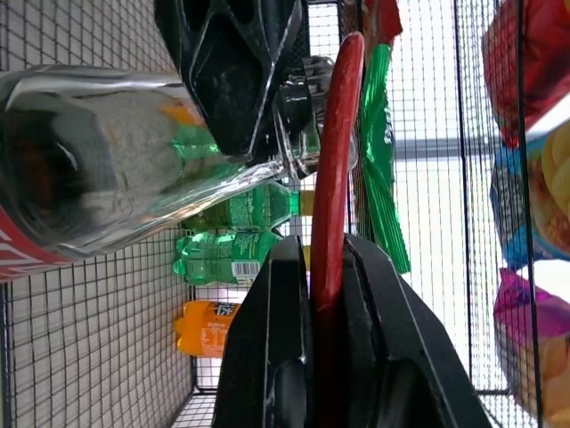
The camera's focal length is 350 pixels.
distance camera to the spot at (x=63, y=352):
23cm
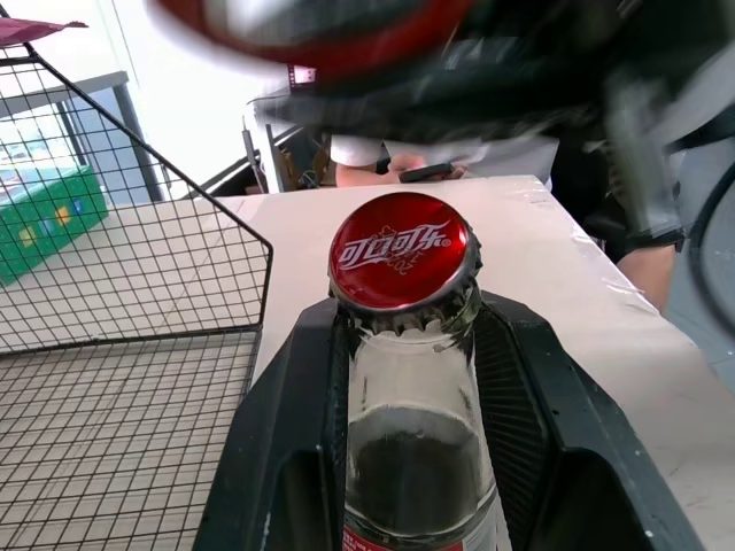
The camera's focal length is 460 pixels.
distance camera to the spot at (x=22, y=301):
43cm
